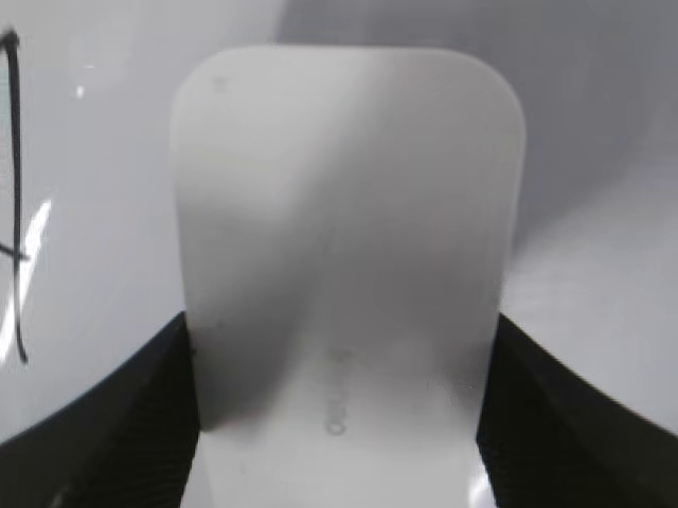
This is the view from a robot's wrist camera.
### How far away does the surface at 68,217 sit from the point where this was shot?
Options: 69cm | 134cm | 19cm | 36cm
19cm

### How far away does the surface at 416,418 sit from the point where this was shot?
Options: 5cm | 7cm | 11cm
11cm

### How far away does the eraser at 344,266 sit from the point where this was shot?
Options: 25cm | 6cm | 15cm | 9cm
9cm

